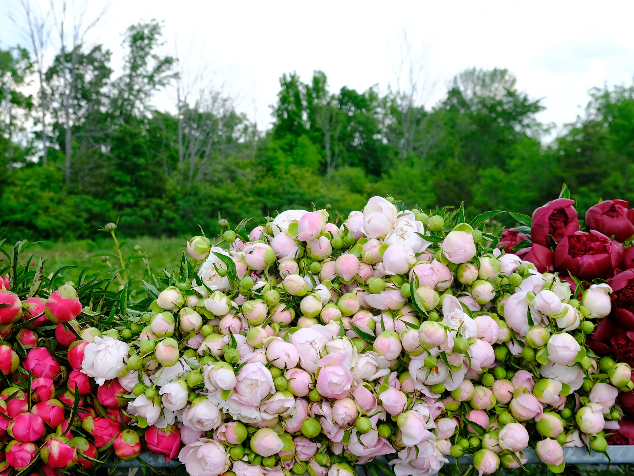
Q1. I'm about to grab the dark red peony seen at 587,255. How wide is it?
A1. Around 7.9 centimetres.

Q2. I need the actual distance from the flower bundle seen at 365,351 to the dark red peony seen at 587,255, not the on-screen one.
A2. Around 31.0 centimetres.

